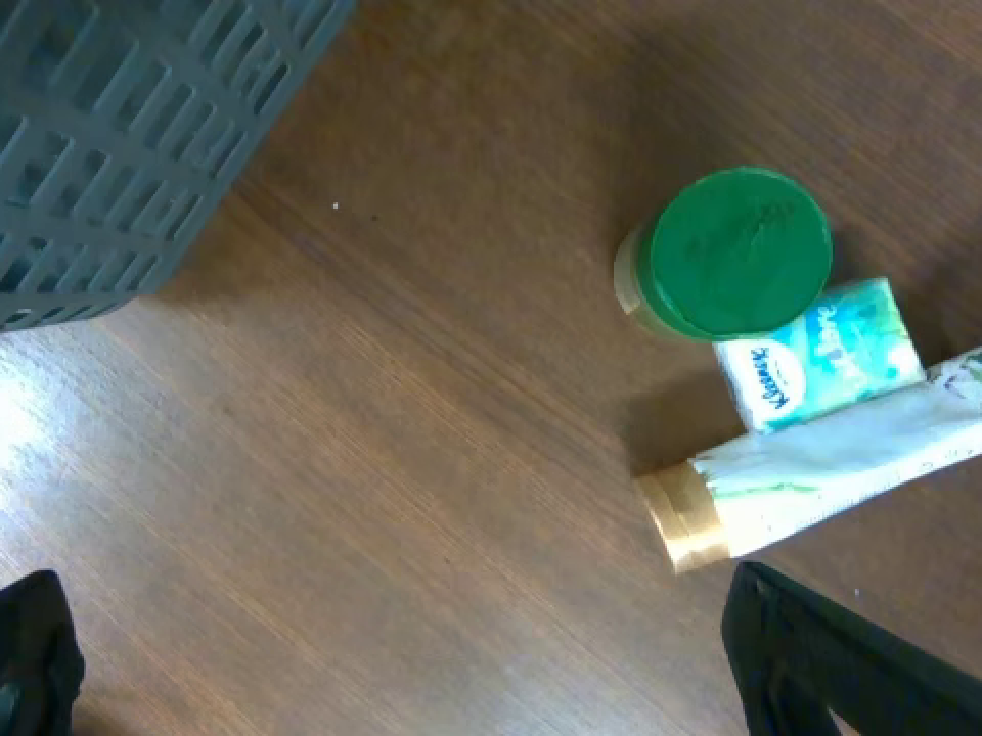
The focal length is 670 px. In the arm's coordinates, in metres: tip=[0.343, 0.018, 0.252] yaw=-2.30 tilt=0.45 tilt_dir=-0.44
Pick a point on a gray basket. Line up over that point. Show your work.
Gray basket: at (3, 142)
Where the gripper would land: (469, 423)
Error right in the image: about -0.123 m
Error up in the image: about 0.094 m
Image right, in the arm's axes = (cos(yaw), sin(yaw)) = (cos(-2.30), sin(-2.30)) = (-0.666, -0.746)
Image up, in the arm's axes = (-sin(yaw), cos(yaw)) = (0.746, -0.666)
Move = error right * image right + error up * image up = -0.123 * (-0.666, -0.746) + 0.094 * (0.746, -0.666) = (0.152, 0.029) m
New position = tip + move = (0.343, 0.018) + (0.152, 0.029) = (0.495, 0.047) m
Distance to move = sqrt(0.152^2 + 0.029^2) = 0.155 m
Lined up to begin with (within 0.02 m)? 0.155 >= 0.02, so no
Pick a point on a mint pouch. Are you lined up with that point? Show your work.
Mint pouch: at (839, 358)
Where the gripper would land: (469, 423)
Error right in the image: about 0.168 m
Error up in the image: about 0.037 m
Image right, in the arm's axes = (cos(yaw), sin(yaw)) = (cos(-2.30), sin(-2.30)) = (-0.666, -0.746)
Image up, in the arm's axes = (-sin(yaw), cos(yaw)) = (0.746, -0.666)
Move = error right * image right + error up * image up = 0.168 * (-0.666, -0.746) + 0.037 * (0.746, -0.666) = (-0.084, -0.150) m
New position = tip + move = (0.343, 0.018) + (-0.084, -0.150) = (0.259, -0.132) m
Distance to move = sqrt((-0.084)^2 + (-0.150)^2) = 0.172 m
Lined up (within 0.02 m)? 0.172 >= 0.02, so no
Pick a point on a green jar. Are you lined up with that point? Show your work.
Green jar: at (721, 268)
Where the gripper would land: (469, 423)
Error right in the image: about 0.098 m
Error up in the image: about 0.070 m
Image right, in the arm's axes = (cos(yaw), sin(yaw)) = (cos(-2.30), sin(-2.30)) = (-0.666, -0.746)
Image up, in the arm's axes = (-sin(yaw), cos(yaw)) = (0.746, -0.666)
Move = error right * image right + error up * image up = 0.098 * (-0.666, -0.746) + 0.070 * (0.746, -0.666) = (-0.013, -0.120) m
New position = tip + move = (0.343, 0.018) + (-0.013, -0.120) = (0.330, -0.102) m
Distance to move = sqrt((-0.013)^2 + (-0.120)^2) = 0.121 m
Lined up (within 0.02 m)? 0.121 >= 0.02, so no
